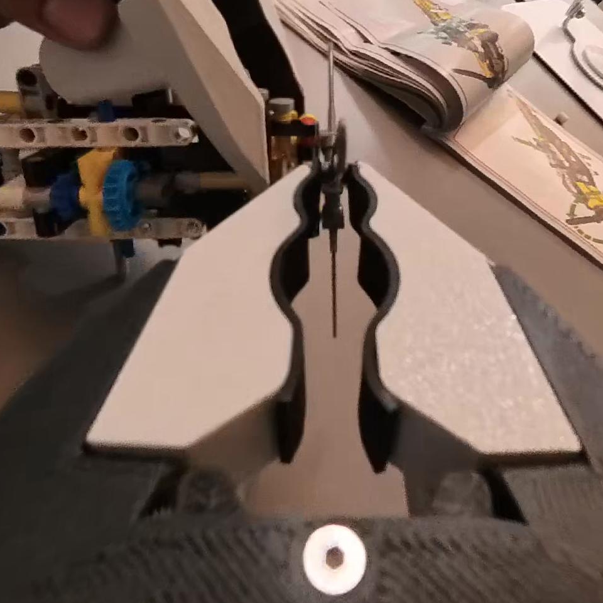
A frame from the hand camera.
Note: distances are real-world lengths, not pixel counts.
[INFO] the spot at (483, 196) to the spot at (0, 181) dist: 27.6 centimetres
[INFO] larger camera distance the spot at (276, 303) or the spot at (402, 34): The spot at (402, 34)
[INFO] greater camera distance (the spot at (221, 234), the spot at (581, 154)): The spot at (581, 154)
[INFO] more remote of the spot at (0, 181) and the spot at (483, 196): The spot at (483, 196)
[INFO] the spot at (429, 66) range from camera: 31.3 centimetres
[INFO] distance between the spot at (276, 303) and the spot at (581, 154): 40.8 centimetres
